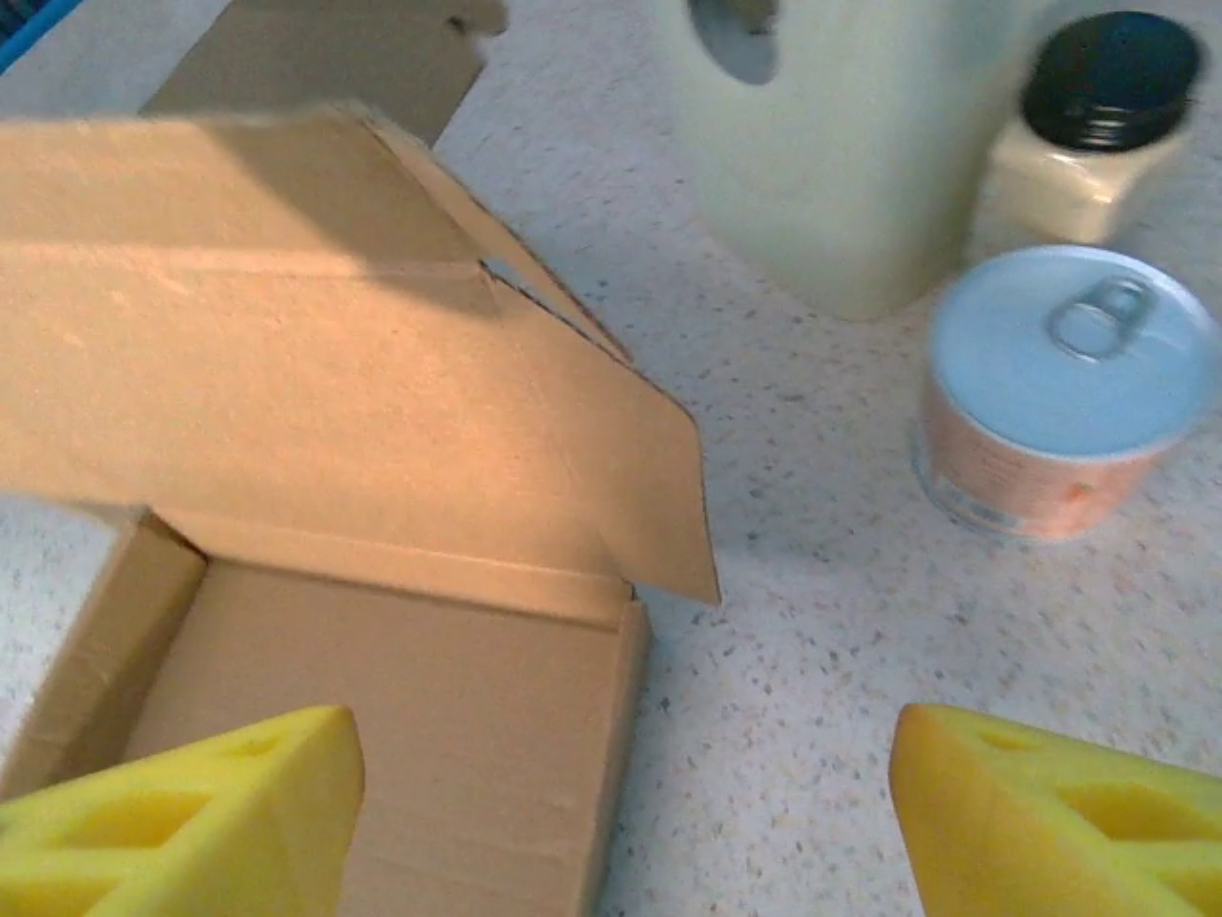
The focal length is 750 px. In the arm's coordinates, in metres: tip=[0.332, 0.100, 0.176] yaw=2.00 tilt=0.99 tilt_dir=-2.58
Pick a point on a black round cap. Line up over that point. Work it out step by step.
Black round cap: pixel (1114, 77)
Going straight down, the gripper lands at: (732, 833)
Error right in the picture: about 0.126 m
Error up in the picture: about 0.173 m
Picture right, in the arm's axes = (cos(yaw), sin(yaw)) = (cos(2.00), sin(2.00)) = (-0.416, 0.909)
Picture up, in the arm's axes = (-sin(yaw), cos(yaw)) = (-0.909, -0.416)
Move = error right * picture right + error up * picture up = 0.126 * (-0.416, 0.909) + 0.173 * (-0.909, -0.416) = (-0.210, 0.043) m
Target = tip + move = (0.332, 0.100) + (-0.210, 0.043) = (0.122, 0.143) m
Length of the move = sqrt((-0.210)^2 + 0.043^2) = 0.214 m
Lined up already (within 0.02 m)? 0.214 >= 0.02, so no
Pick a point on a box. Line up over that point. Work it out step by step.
Box: pixel (409, 476)
Going straight down, the gripper lands at: (732, 833)
Error right in the picture: about -0.070 m
Error up in the picture: about 0.082 m
Picture right, in the arm's axes = (cos(yaw), sin(yaw)) = (cos(2.00), sin(2.00)) = (-0.416, 0.909)
Picture up, in the arm's axes = (-sin(yaw), cos(yaw)) = (-0.909, -0.416)
Move = error right * picture right + error up * picture up = -0.070 * (-0.416, 0.909) + 0.082 * (-0.909, -0.416) = (-0.045, -0.098) m
Target = tip + move = (0.332, 0.100) + (-0.045, -0.098) = (0.287, 0.002) m
Length of the move = sqrt((-0.045)^2 + (-0.098)^2) = 0.108 m
Lined up already (within 0.02 m)? 0.108 >= 0.02, so no
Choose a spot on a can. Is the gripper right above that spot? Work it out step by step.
Can: pixel (1075, 362)
Going straight down, the gripper lands at: (732, 833)
Error right in the picture: about 0.113 m
Error up in the picture: about 0.115 m
Picture right, in the arm's axes = (cos(yaw), sin(yaw)) = (cos(2.00), sin(2.00)) = (-0.416, 0.909)
Picture up, in the arm's axes = (-sin(yaw), cos(yaw)) = (-0.909, -0.416)
Move = error right * picture right + error up * picture up = 0.113 * (-0.416, 0.909) + 0.115 * (-0.909, -0.416) = (-0.152, 0.055) m
Target = tip + move = (0.332, 0.100) + (-0.152, 0.055) = (0.180, 0.155) m
Length of the move = sqrt((-0.152)^2 + 0.055^2) = 0.162 m
Lined up (within 0.02 m)? 0.162 >= 0.02, so no
